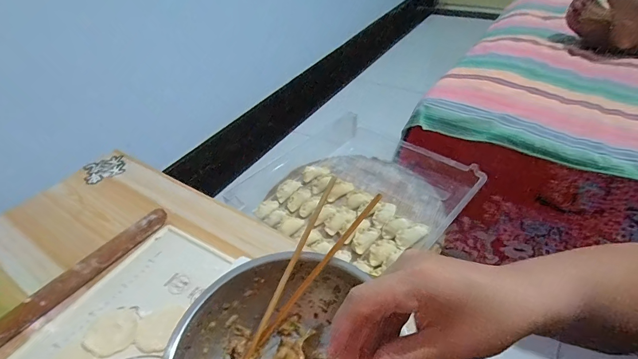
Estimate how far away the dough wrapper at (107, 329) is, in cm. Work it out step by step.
Edges: (82, 346), (139, 317)
Physical span ≈ 8.0 cm
Span in pixels = √((139 - 82)² + (346 - 317)²) = 64 px
Focal length ≈ 350 px
Distance = focal length × physical span / span in pixels = 350 × 8.0 / 64 = 43.8 cm
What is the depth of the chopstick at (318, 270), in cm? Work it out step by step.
Edges: (378, 193), (257, 346)
Physical span ≈ 22.3 cm
Span in pixels = √((378 - 257)² + (346 - 193)²) = 195 px
Distance = focal length × physical span / span in pixels = 350 × 22.3 / 195 = 40.0 cm
